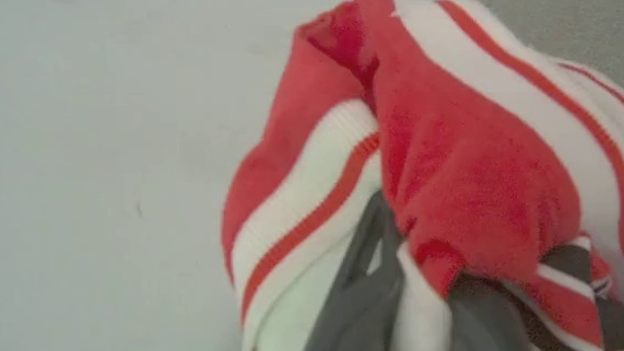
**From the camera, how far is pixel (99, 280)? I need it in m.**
0.425

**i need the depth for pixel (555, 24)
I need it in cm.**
47.3

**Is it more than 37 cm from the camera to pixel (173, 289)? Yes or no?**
Yes

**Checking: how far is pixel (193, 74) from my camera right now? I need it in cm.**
38.8

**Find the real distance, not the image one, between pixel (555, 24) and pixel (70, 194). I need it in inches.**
16.6

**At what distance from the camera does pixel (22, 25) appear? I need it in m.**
0.313

